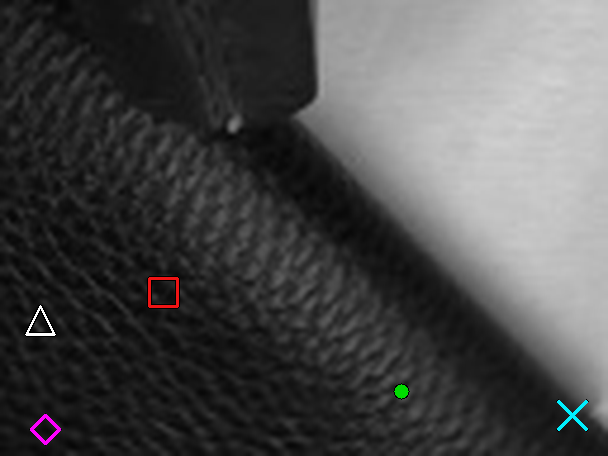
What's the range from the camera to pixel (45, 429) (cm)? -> 13.2
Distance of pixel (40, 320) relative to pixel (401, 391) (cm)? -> 4.4
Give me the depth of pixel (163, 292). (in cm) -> 12.3
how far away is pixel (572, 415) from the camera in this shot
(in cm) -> 13.1
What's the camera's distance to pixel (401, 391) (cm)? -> 12.6
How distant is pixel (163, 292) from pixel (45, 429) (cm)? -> 2.5
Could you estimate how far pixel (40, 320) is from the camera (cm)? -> 12.6
